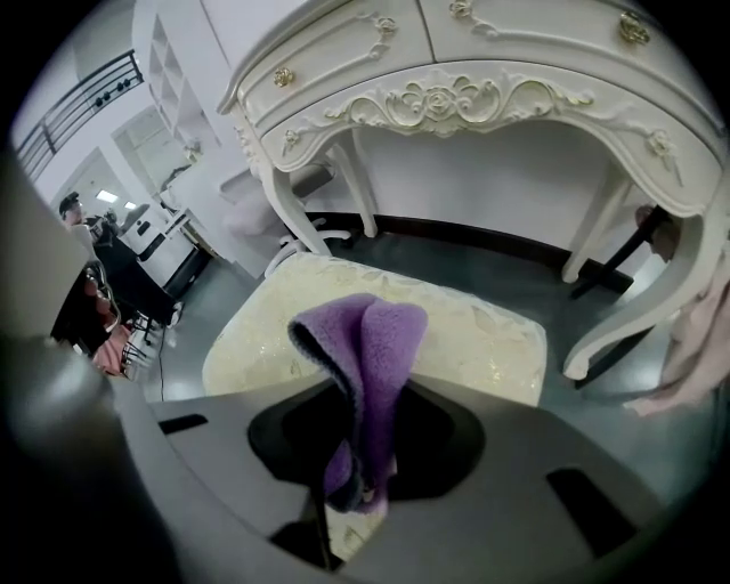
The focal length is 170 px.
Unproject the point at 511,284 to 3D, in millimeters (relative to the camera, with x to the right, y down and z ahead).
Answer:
(553, -8, 557)

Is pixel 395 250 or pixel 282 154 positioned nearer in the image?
pixel 282 154

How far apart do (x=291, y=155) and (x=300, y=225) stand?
260 mm

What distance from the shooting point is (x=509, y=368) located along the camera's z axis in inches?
3.74

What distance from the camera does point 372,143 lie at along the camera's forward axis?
0.56 meters

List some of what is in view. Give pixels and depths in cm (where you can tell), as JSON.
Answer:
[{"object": "cloth", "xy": [367, 343]}, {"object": "white carved dressing table", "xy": [478, 79]}, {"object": "seat", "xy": [485, 343], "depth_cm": 10.9}]

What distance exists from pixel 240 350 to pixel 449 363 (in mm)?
212

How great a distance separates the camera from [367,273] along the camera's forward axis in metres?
0.18

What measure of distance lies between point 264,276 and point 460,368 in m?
1.17

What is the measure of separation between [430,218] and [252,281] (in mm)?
1146

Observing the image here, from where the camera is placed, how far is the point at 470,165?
46.5 cm

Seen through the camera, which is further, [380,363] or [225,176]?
[225,176]

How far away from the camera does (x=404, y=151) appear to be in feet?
1.77

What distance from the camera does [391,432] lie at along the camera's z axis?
8.1 centimetres

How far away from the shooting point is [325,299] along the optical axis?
17.0 centimetres

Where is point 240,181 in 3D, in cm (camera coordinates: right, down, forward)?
(-70.0, -56.9, 71.7)

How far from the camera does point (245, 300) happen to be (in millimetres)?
954
